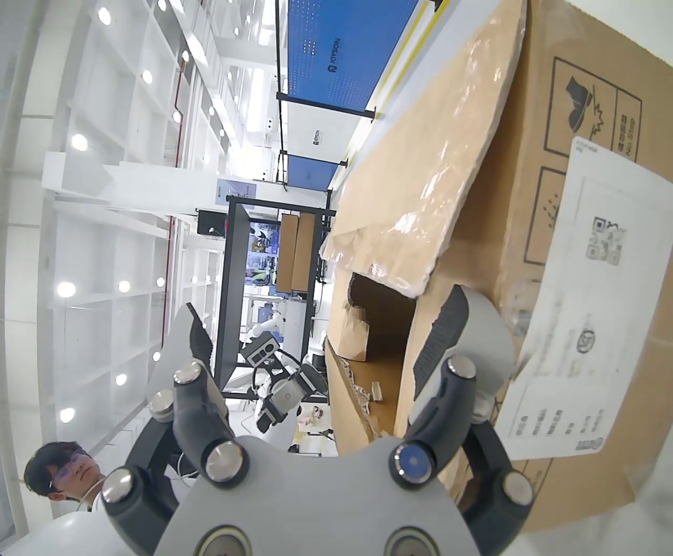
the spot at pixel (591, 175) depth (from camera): 0.09 meters
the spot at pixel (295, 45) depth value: 1.80 meters
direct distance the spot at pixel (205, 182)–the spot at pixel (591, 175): 4.75 meters
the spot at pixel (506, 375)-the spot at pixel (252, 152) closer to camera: The spot at pixel (506, 375)
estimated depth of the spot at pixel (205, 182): 4.03 meters
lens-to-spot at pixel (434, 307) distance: 0.13 meters
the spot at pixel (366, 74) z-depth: 2.02 meters
